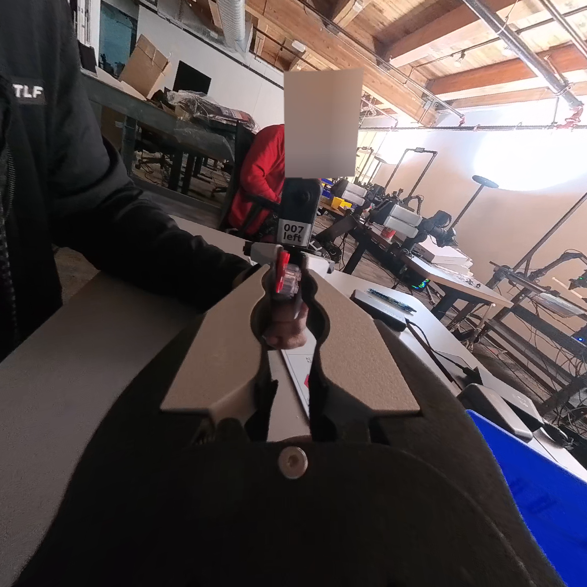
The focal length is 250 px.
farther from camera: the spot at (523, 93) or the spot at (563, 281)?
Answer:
the spot at (523, 93)
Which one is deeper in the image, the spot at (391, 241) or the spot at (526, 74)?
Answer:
the spot at (526, 74)
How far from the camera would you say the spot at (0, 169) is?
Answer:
0.7 ft
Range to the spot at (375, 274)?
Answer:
13.2 ft
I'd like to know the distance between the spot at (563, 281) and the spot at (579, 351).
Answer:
3.4 ft
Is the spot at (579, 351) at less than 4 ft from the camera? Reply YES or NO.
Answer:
NO
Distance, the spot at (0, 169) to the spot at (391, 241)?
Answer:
5.4 ft
